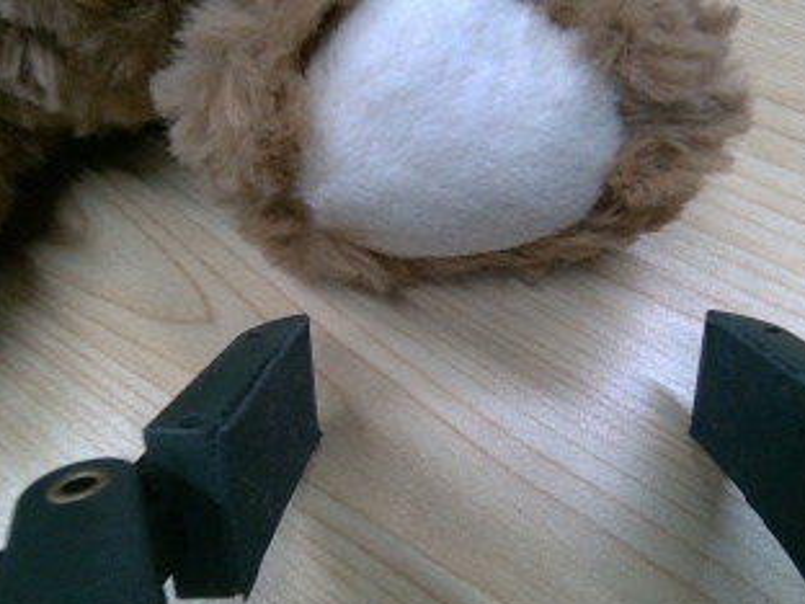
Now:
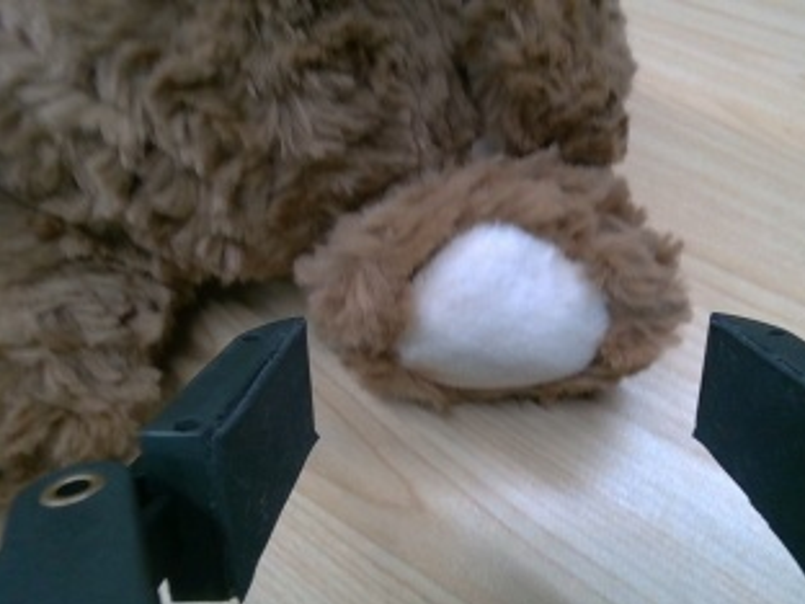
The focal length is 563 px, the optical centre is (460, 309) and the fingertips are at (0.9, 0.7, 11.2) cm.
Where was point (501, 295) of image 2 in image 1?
[448, 89]
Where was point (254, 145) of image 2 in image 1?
out of view
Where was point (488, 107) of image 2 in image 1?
out of view
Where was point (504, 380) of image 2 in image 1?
[467, 241]
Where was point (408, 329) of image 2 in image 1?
[307, 156]
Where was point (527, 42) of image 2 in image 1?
out of view
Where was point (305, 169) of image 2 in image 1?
out of view
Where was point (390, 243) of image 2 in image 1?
[267, 12]
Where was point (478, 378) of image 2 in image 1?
[428, 237]
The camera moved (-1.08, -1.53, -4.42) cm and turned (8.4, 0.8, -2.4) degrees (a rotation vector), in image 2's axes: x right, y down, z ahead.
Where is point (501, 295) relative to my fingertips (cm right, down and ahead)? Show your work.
Match in image 1: (448, 89)
Lens distortion: small
With the camera's turn undone = (448, 89) rotated by (-8.4, -0.8, 2.4) degrees = (448, 179)
Parallax in y = 179 - 295 = -116 px
Pixels from centre = 179 - 309 = -130 px
Depth = (focal length · move down - pixels from centre · move ahead) / parallax = (563 · (-1.53) - (-130) · (-4.42)) / (-116) = (-861.39 - 574.6) / (-116) = -1435.99 / (-116) = 12.4 cm
Right of the camera = (x - centre x) · depth / focal length = (501 - 460) · 12.4 / 563 = 0.9 cm
Down from the camera = (y - centre y) · depth / focal length = (295 - 309) · 12.4 / 563 = -0.3 cm
Offset = (right, down, depth) - fingertips = (0.9, -0.3, 12.4) - (0.9, 0.7, 11.2) = (0.0, -1.0, 1.2) cm
Would closing now pinch that exact spot? maybe
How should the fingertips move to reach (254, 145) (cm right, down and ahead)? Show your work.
Match in image 1: out of view, so can't triangulate
Estimated depth ≈ 12.0 cm
Right of the camera = (x - centre x) · depth / focal length = (254 - 460) · 12.0 / 563 = -4.4 cm
Down from the camera = (y - centre y) · depth / focal length = (145 - 309) · 12.0 / 563 = -3.5 cm
Offset = (right, down, depth) - fingertips = (-4.4, -3.5, 12.0) - (0.9, 0.7, 11.2) = (-5.3, -4.2, 0.8) cm
Would closing now pinch that exact spot? no
